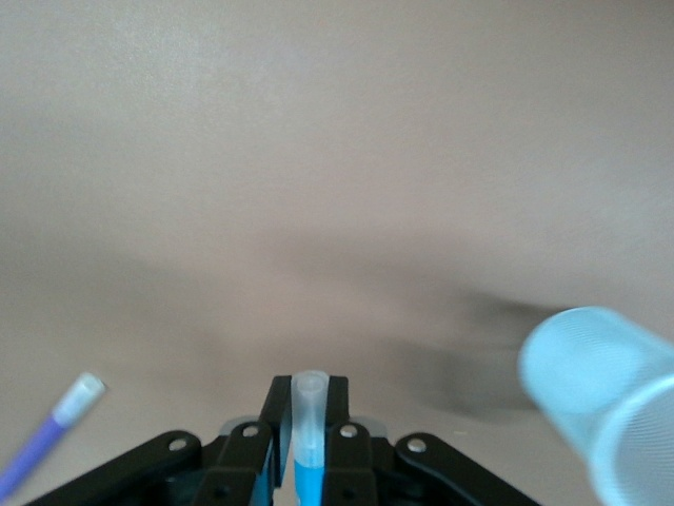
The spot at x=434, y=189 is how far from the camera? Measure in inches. 10.4 inches.
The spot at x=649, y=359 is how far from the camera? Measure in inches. 8.1 inches.
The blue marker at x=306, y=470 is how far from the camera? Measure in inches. 6.0 inches.
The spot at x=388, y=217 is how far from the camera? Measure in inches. 10.6 inches.
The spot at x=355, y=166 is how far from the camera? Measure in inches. 10.3 inches.
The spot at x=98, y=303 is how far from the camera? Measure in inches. 11.0 inches.
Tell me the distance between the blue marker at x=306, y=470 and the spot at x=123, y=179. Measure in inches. 8.4 inches.
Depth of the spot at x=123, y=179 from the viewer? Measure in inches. 10.4 inches.
